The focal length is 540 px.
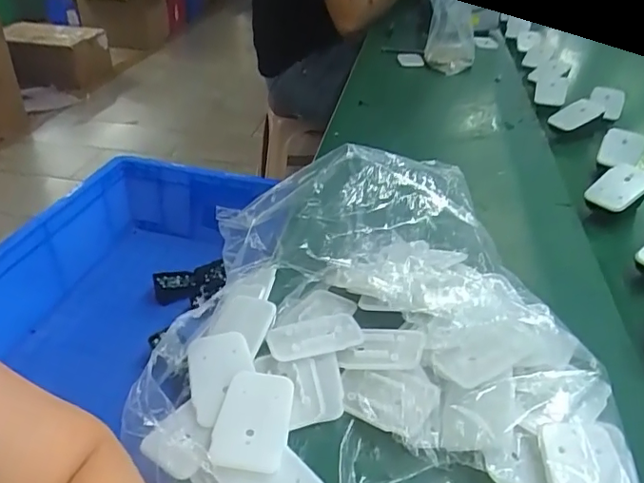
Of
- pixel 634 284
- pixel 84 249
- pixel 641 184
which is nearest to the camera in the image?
pixel 634 284

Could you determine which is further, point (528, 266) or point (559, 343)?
point (528, 266)

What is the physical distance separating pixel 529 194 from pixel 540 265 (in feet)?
0.28

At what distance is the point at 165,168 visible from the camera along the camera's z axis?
2.741 feet

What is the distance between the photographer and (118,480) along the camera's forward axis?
260 millimetres

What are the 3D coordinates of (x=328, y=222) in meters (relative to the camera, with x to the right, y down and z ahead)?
(0.005, -0.015, 0.420)

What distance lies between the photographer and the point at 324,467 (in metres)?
0.32

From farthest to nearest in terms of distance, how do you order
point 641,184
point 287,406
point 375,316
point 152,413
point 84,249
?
point 84,249, point 641,184, point 375,316, point 287,406, point 152,413

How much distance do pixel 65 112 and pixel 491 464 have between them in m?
2.04

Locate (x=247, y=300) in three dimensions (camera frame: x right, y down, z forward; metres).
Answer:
(-0.058, 0.046, 0.410)

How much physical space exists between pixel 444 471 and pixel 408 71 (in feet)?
2.11

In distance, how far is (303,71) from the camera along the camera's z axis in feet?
3.94

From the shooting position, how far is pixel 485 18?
0.93 metres

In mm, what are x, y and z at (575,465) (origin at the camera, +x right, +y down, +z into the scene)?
(141, 125, 305)

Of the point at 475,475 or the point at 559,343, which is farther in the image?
the point at 559,343

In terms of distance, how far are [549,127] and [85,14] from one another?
2472 mm

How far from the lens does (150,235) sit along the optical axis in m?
0.92

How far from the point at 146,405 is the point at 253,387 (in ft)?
0.23

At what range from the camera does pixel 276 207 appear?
460 millimetres

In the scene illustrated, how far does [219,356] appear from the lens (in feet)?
1.22

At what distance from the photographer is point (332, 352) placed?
0.38 metres

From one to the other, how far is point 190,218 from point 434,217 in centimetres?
55.7
